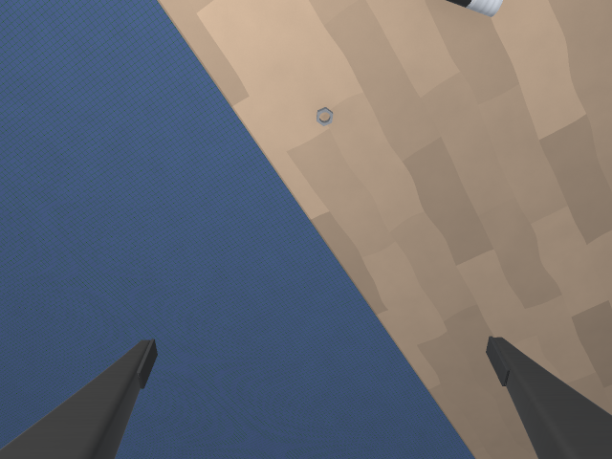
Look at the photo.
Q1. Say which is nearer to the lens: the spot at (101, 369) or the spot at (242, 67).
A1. The spot at (242, 67)

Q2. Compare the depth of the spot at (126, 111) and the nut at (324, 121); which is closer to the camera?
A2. The nut at (324, 121)

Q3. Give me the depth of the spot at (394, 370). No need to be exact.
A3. 164 centimetres

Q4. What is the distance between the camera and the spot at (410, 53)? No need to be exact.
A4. 38 centimetres

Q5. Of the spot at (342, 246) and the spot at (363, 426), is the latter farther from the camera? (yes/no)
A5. Yes

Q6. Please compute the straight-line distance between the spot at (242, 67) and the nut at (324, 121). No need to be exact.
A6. 8 centimetres

